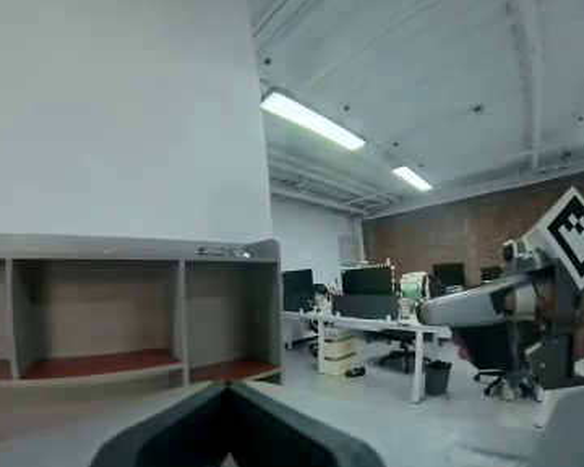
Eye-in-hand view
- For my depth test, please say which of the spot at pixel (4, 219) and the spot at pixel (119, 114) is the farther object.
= spot at pixel (119, 114)
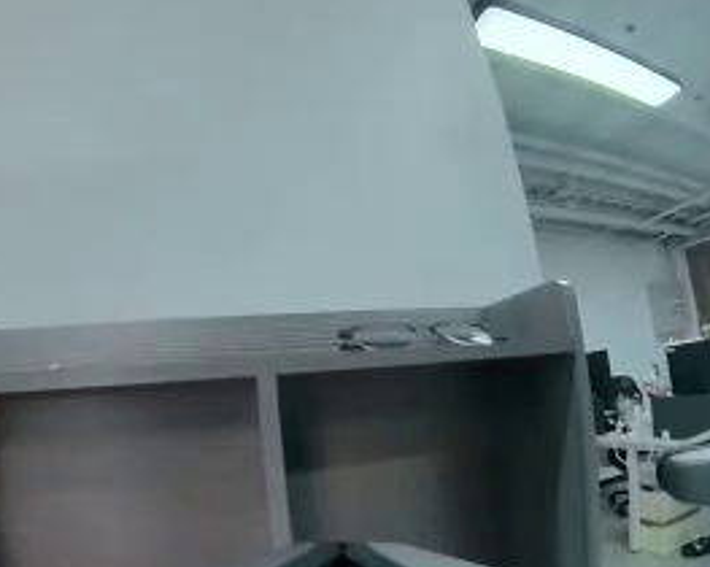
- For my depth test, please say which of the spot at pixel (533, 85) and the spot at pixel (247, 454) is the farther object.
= spot at pixel (533, 85)
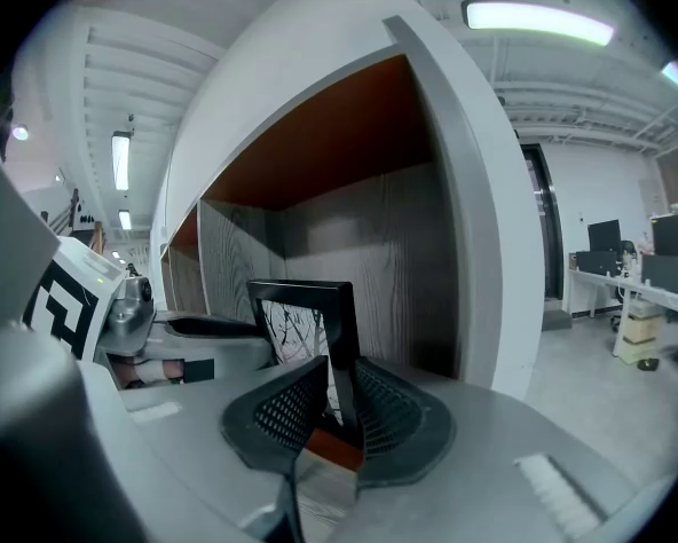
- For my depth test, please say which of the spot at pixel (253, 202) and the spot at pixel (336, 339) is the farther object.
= spot at pixel (253, 202)
